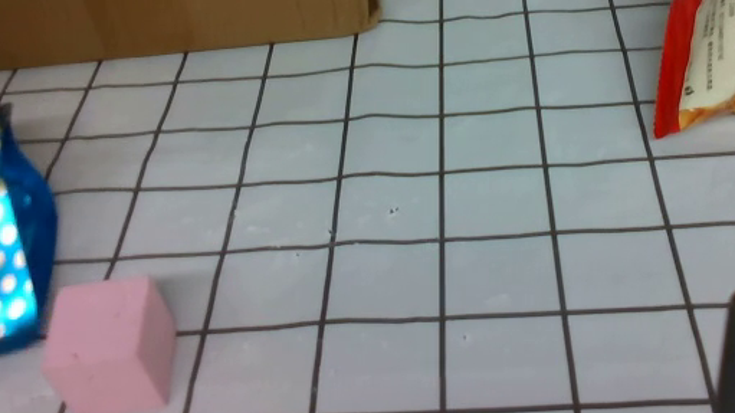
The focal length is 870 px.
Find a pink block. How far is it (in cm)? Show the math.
Location: (108, 356)
Edges: (45, 355), (174, 342)
Span in pixels = √((174 − 45)² + (355 − 342)²) = 130 px
Real span ≈ 5.0 cm
Distance = focal length × real span ÷ span in pixels = 870 × 5.0 ÷ 130 = 33.5 cm
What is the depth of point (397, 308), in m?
0.361
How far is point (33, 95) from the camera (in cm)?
47.6
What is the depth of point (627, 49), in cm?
47.0
